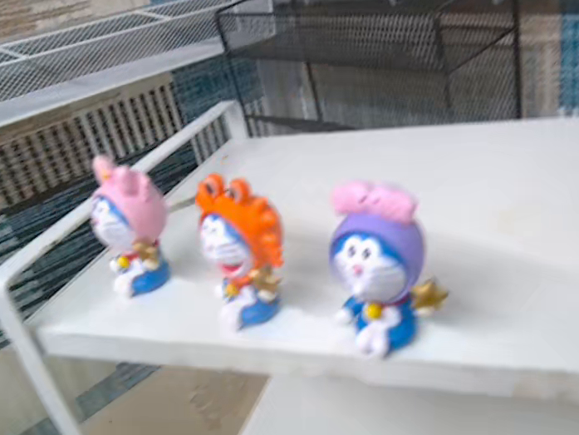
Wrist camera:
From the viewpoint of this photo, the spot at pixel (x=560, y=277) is 18.6 centimeters away.
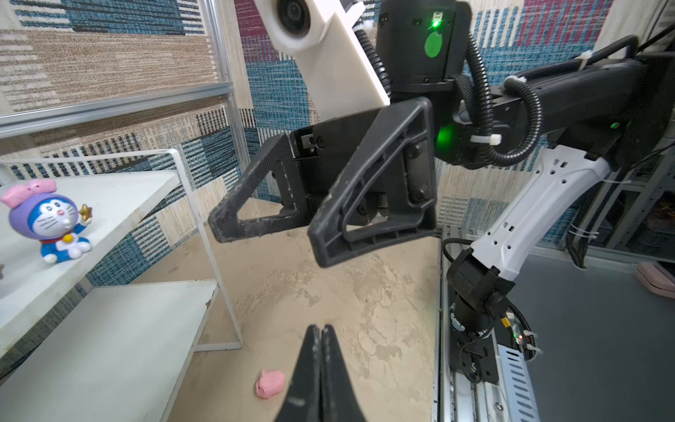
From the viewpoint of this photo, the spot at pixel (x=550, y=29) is 45.5 centimeters away.
